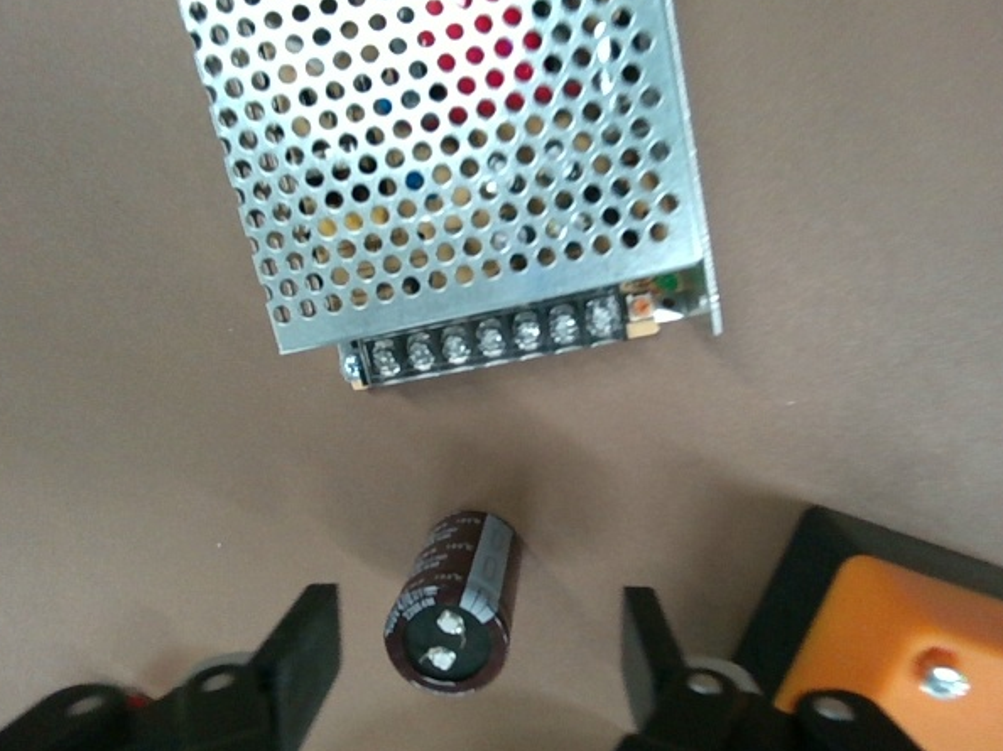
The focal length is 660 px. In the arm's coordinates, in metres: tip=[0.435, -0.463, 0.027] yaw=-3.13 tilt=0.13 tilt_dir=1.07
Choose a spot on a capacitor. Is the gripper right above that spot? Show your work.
Capacitor: pixel (456, 601)
Going straight down, the gripper lands at: (479, 637)
Offset right in the picture ≈ -0.002 m
Offset up in the picture ≈ 0.020 m
Picture right, in the arm's axes = (cos(yaw), sin(yaw)) = (cos(-3.13), sin(-3.13)) = (-1.000, -0.012)
Picture up, in the arm's axes = (-sin(yaw), cos(yaw)) = (0.012, -1.000)
Move = offset right × picture right + offset up × picture up = -0.002 × (-1.000, -0.012) + 0.020 × (0.012, -1.000) = (0.002, -0.020) m
Target = tip + move = (0.435, -0.463) + (0.002, -0.020) = (0.437, -0.483) m
Distance to move = √(0.002² + (-0.020)²) = 0.02010 m
Lined up (within 0.02 m)? 0.02010 ≥ 0.02, so no
